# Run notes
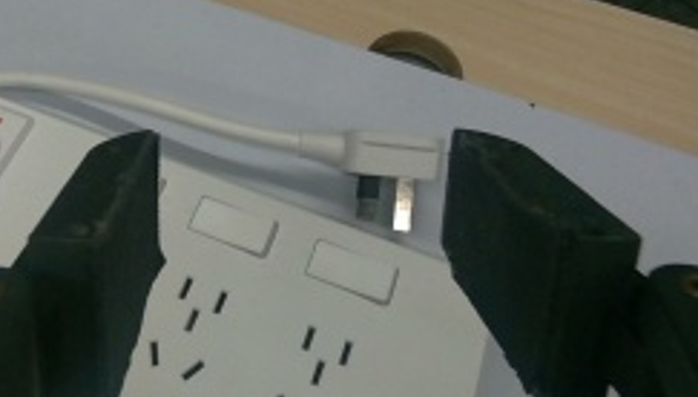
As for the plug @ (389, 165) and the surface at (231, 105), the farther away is the surface at (231, 105).
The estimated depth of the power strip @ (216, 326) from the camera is 20.4cm.
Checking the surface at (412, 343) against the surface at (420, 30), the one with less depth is the surface at (412, 343).
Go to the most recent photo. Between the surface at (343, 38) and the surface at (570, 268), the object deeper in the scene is the surface at (343, 38).
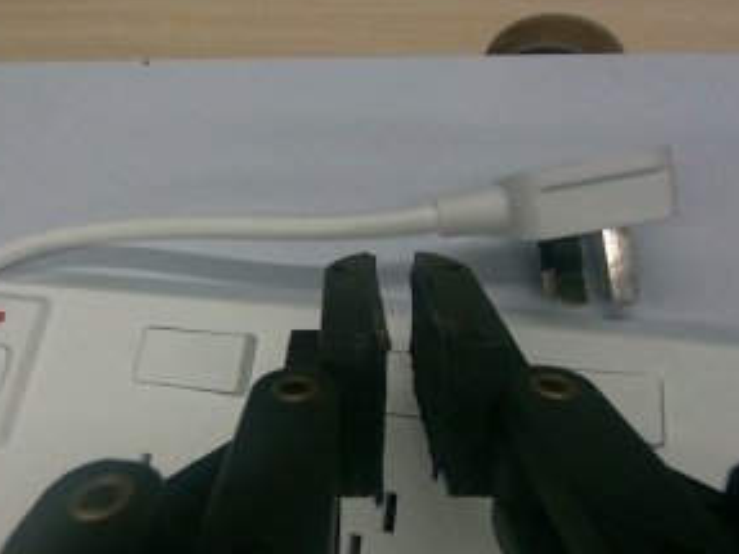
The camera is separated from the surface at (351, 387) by 7.4cm.
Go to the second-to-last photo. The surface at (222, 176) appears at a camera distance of 25.4cm.
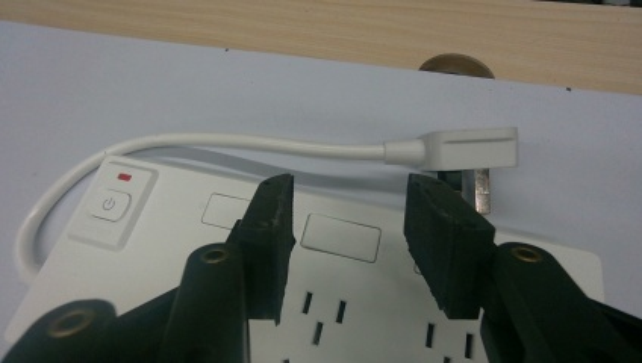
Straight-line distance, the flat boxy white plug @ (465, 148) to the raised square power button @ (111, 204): 15.1cm.
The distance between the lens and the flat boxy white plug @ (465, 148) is 12.8cm.
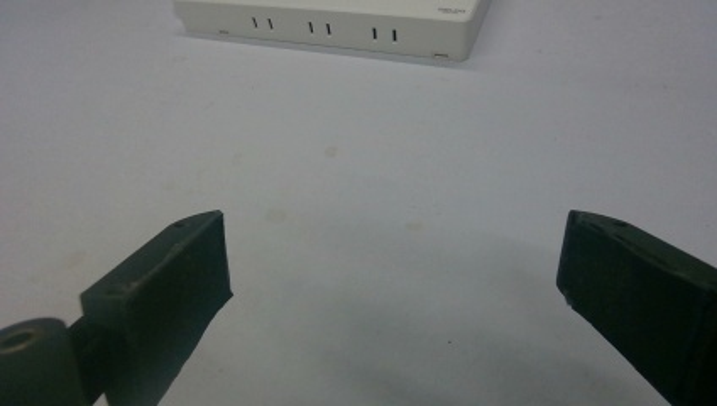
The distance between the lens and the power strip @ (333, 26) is 22.7cm.
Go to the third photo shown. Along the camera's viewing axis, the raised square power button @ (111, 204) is 14.4cm out.
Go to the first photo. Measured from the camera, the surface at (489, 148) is 9.9cm away.
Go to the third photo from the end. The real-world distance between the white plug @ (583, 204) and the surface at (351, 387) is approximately 7.5cm.
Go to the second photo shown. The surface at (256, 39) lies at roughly 22.8cm from the camera.
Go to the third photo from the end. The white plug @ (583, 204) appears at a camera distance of 12.3cm.
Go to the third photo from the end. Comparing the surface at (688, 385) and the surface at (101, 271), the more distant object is the surface at (101, 271).
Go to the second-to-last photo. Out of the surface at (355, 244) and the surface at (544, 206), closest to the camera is the surface at (355, 244).
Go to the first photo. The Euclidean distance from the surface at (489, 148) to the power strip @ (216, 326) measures 13.3cm.
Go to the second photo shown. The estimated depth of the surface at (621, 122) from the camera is 16.5cm.
